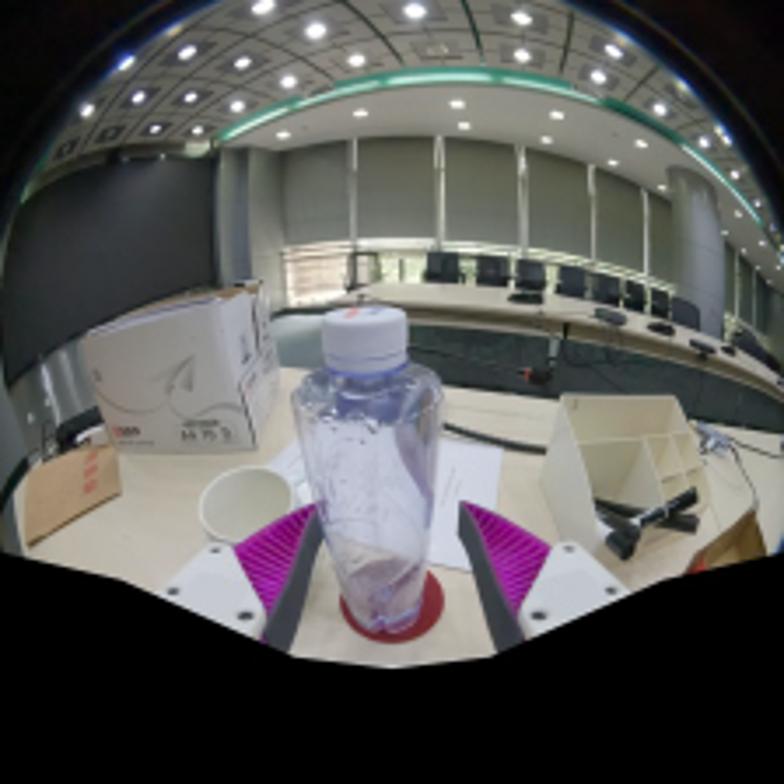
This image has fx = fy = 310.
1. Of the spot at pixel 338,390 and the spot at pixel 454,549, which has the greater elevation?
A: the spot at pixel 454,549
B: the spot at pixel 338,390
B
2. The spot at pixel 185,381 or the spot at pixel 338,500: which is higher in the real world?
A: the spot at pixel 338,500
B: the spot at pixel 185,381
A
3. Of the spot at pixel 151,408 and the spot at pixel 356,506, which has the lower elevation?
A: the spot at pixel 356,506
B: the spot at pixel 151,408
B
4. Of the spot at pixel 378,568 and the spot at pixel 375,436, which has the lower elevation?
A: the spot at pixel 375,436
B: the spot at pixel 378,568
B
